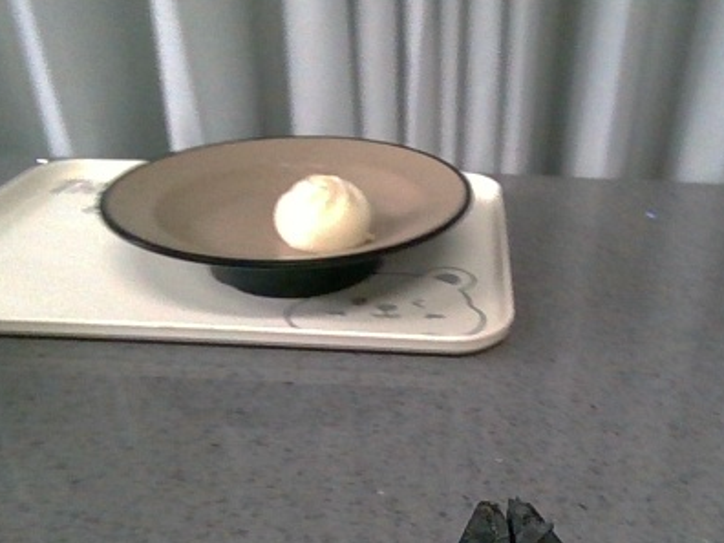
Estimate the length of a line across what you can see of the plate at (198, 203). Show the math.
Real size ~ 20.5 cm
Edges: (103, 216), (459, 216)
Apparent size = 459 - 103 = 356 px
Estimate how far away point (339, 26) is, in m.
0.592
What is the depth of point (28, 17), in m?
0.590
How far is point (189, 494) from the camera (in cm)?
29.6
